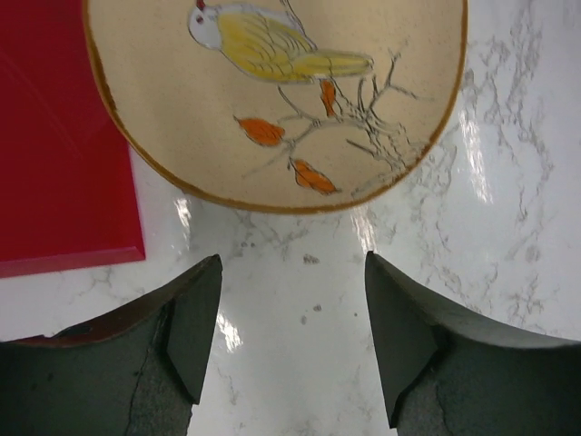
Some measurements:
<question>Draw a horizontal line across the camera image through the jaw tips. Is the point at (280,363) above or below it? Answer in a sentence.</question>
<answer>In the camera image, the point at (280,363) is below the jaw tips.</answer>
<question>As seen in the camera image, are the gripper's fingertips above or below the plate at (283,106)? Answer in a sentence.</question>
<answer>The gripper's fingertips appear below the plate at (283,106) in the camera image.</answer>
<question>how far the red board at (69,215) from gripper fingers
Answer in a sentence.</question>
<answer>Measured from the fingertips, the red board at (69,215) is 134 mm away.</answer>
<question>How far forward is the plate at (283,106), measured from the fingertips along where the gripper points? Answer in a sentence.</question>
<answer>In the gripper's forward direction, the gap from the tips to the plate at (283,106) measures 97 mm.</answer>
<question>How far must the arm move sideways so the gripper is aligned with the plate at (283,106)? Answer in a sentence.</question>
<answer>Relative to the jaws, the side-to-side position of the plate at (283,106) is 5 mm left.</answer>
